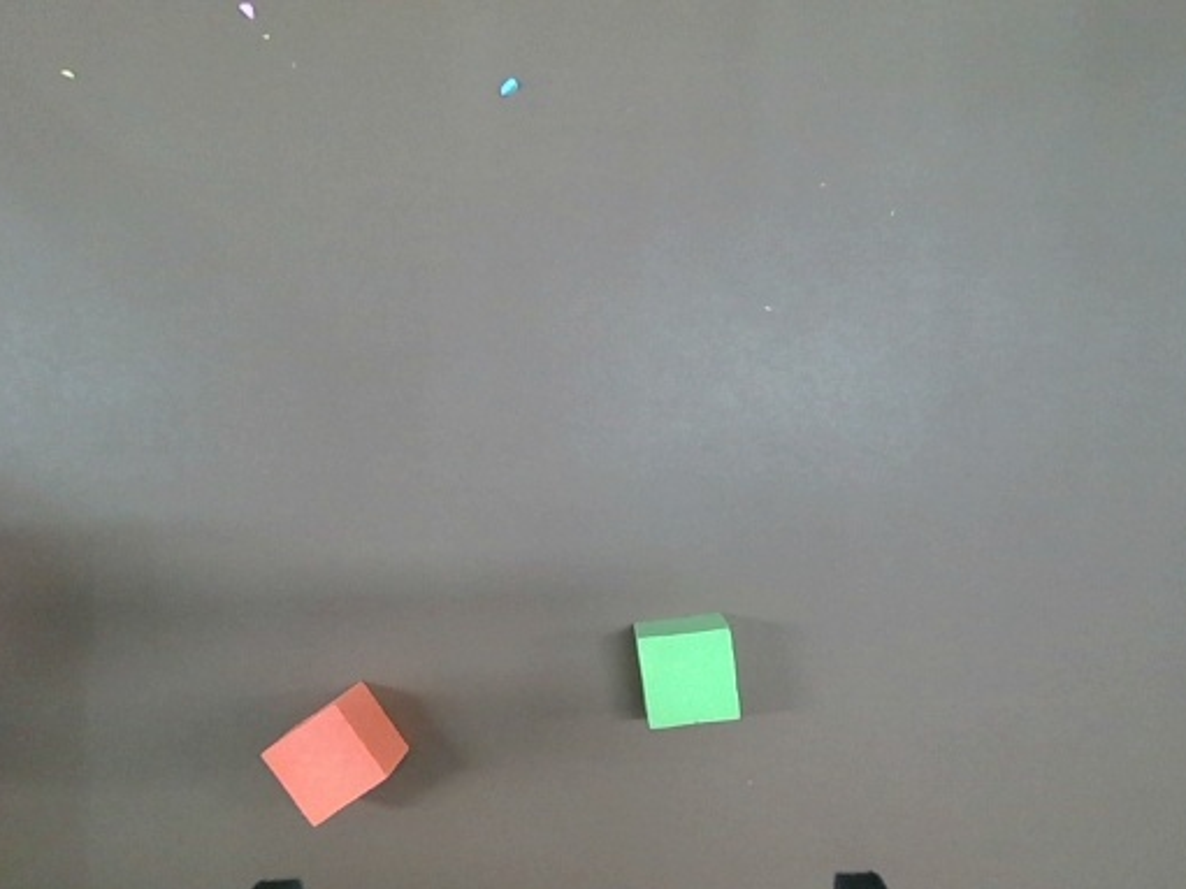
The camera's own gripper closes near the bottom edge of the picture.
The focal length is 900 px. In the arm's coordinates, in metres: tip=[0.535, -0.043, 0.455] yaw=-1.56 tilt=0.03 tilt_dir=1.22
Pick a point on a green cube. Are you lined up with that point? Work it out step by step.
Green cube: at (685, 674)
Where the gripper would land: (630, 578)
Gap right in the picture ≈ 0.034 m
Gap up in the picture ≈ -0.053 m
Picture right, in the arm's axes = (cos(yaw), sin(yaw)) = (cos(-1.56), sin(-1.56)) = (0.011, -1.000)
Picture up, in the arm's axes = (-sin(yaw), cos(yaw)) = (1.000, 0.011)
Move = gap right * picture right + gap up * picture up = 0.034 * (0.011, -1.000) + (-0.053) * (1.000, 0.011) = (-0.053, -0.035) m
Goal = tip + move = (0.535, -0.043) + (-0.053, -0.035) = (0.482, -0.078) m
Distance to move = sqrt((-0.053)^2 + (-0.035)^2) = 0.064 m
Lined up (within 0.02 m)? 0.064 >= 0.02, so no
